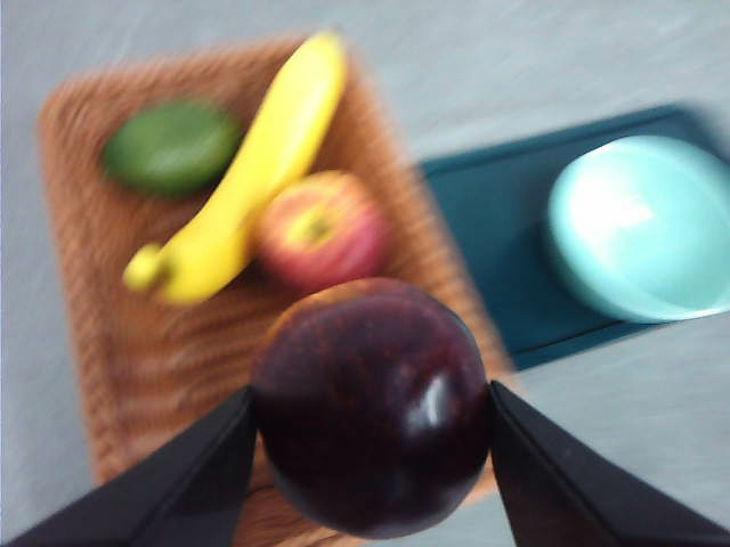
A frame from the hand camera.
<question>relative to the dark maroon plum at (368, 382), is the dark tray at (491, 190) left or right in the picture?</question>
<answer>right</answer>
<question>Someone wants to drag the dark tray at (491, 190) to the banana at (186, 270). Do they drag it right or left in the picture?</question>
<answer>left</answer>
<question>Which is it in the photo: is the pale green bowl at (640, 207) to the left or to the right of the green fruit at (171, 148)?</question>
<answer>right</answer>
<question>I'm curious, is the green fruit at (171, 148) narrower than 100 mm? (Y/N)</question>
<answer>Y</answer>
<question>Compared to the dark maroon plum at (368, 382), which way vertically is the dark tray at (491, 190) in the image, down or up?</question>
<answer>up</answer>
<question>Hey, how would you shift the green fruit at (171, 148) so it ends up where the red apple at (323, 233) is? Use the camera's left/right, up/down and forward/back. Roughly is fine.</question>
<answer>90 mm to the right / 51 mm down / 28 mm back</answer>
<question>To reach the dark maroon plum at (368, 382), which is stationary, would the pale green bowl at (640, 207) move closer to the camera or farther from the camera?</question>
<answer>closer</answer>
